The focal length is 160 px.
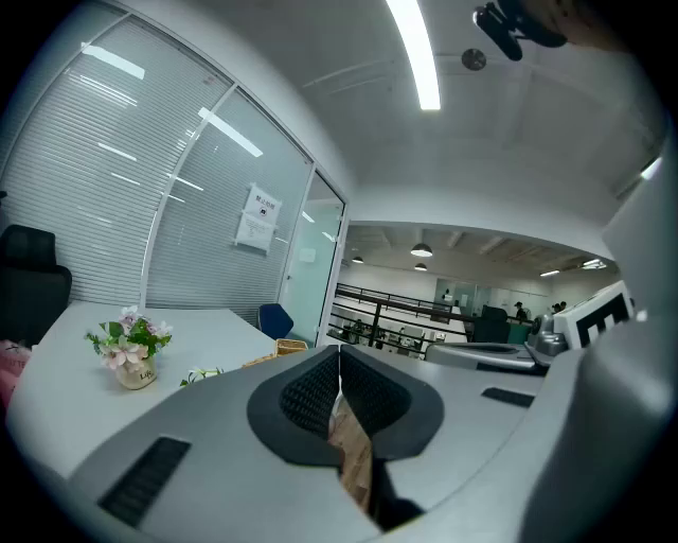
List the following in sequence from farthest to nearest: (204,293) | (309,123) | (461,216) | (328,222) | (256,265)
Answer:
(328,222), (461,216), (309,123), (256,265), (204,293)

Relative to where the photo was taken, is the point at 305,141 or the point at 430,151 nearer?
the point at 305,141

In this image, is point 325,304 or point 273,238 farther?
point 325,304

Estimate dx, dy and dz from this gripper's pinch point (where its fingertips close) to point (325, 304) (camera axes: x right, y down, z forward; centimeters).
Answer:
(-18.7, 48.5, 225.2)

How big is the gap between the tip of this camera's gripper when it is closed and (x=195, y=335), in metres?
0.82

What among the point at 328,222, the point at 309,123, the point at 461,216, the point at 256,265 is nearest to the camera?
the point at 256,265

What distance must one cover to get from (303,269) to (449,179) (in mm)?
2690

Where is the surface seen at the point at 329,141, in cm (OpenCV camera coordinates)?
(-10.2, -169.6, 179.6)

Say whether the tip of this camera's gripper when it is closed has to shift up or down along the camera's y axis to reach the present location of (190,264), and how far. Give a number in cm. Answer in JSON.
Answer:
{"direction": "up", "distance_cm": 8.1}

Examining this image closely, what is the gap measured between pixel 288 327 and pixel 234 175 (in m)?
1.31

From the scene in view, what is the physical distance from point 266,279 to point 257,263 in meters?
0.17

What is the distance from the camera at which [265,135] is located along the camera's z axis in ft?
3.40

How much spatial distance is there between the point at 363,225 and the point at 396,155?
1394mm

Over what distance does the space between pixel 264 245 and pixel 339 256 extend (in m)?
1.34

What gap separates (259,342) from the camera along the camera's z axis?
0.72m

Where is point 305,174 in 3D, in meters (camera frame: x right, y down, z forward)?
(-0.344, -1.019, 1.559)

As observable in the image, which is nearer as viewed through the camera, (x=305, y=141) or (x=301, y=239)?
(x=305, y=141)

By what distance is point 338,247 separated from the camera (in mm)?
2411

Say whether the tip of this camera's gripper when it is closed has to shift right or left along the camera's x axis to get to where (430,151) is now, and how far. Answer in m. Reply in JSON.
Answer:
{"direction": "right", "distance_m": 1.480}

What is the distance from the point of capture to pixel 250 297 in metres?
1.22

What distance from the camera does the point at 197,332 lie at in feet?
1.91

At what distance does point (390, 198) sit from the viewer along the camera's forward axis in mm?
2346

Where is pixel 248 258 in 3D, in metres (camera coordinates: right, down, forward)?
(-0.700, -0.085, 1.160)

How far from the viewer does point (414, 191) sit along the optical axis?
218.4 cm

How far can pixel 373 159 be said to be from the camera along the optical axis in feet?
8.36

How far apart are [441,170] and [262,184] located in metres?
2.54

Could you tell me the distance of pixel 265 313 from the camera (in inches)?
46.12
